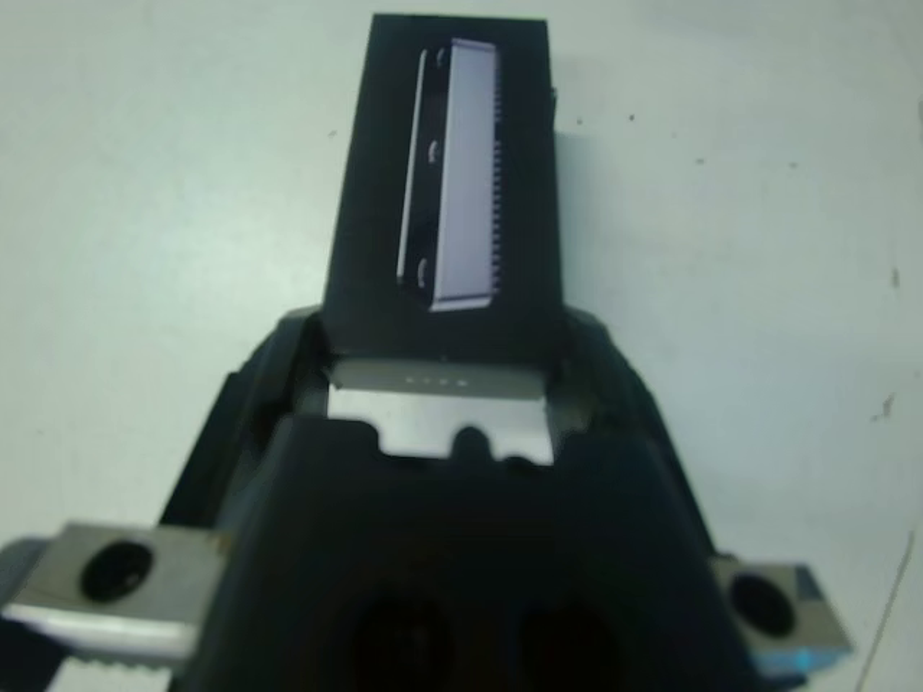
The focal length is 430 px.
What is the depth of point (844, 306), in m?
0.161
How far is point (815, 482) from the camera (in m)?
0.156
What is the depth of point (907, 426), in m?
0.155
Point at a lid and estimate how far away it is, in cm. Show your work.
Location: (449, 216)
Endpoints: (343, 183), (556, 197)
Size in the image = sqrt((556 - 343)**2 + (197 - 183)**2) = 213 px
True size ~ 5.2 cm
Distance from the camera = focal length * true size / size in the image = 430 * 5.2 / 213 = 10.5 cm
